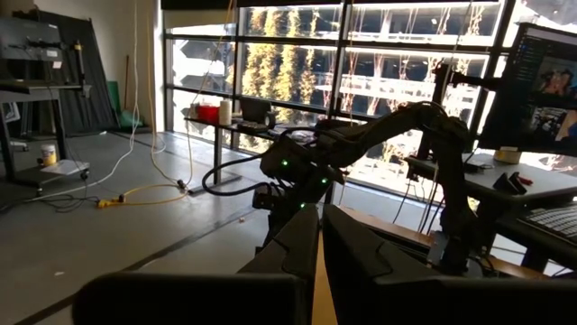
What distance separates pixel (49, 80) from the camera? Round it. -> Approx. 2.5 m
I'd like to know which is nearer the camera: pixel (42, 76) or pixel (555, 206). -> Pixel (555, 206)
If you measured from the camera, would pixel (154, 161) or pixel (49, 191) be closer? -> Pixel (49, 191)
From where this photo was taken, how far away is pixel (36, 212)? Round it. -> Approx. 2.2 m
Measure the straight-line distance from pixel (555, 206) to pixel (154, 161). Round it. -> Approx. 3.7 m
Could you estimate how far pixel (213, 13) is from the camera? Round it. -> Approx. 3.9 m
